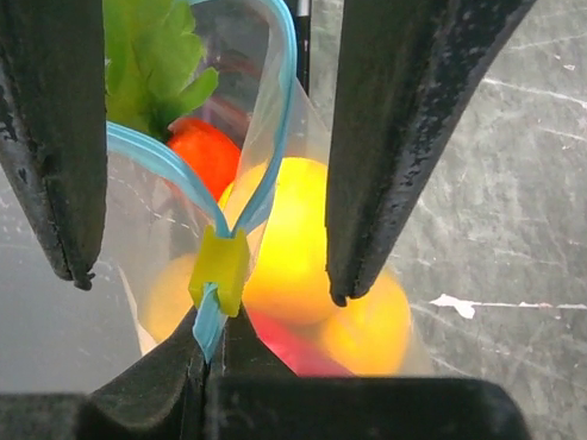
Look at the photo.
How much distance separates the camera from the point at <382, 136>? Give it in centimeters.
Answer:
6.7
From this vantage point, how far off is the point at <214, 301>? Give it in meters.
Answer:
0.114
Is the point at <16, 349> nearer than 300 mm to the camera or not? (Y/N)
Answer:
N
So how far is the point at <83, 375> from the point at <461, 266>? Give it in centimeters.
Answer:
33.9
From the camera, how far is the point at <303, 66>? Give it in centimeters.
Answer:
47.1
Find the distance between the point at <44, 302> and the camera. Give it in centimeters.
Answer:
46.6
